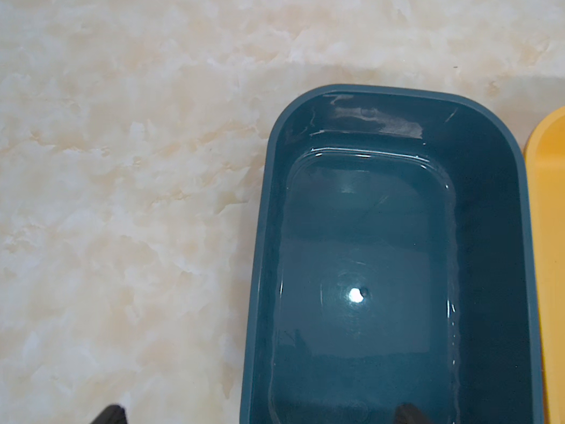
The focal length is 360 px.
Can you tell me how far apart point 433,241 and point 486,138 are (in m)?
0.078

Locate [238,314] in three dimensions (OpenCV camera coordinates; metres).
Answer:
(-0.034, 0.073, 0.271)

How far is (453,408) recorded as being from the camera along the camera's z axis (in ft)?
0.836

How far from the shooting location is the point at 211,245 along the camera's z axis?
0.283 meters

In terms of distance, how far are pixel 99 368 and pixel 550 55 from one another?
17.68 inches

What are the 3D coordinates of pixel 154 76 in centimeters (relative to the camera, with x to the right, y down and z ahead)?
(-11.4, -11.2, 31.8)

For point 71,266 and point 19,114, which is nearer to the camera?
point 71,266

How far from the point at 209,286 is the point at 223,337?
37mm

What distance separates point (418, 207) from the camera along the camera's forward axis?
29.3 centimetres

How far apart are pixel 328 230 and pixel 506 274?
0.390 ft

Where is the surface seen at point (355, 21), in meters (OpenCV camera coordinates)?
(0.066, -0.163, 0.340)

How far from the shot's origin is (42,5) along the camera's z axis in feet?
1.088

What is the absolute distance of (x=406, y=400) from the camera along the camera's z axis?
25.6 centimetres

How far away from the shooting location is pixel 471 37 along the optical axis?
34.0 centimetres

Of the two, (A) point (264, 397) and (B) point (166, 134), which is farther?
(B) point (166, 134)

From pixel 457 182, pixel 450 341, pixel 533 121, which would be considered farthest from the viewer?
pixel 533 121

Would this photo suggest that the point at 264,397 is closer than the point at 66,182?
Yes

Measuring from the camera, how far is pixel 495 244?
0.812 feet

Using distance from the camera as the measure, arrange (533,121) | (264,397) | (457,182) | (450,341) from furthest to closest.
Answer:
(533,121) > (457,182) > (450,341) > (264,397)

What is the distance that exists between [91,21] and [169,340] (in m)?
0.279

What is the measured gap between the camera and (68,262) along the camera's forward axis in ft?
0.900

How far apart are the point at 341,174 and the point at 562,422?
0.738 ft

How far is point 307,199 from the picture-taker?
28.9 centimetres
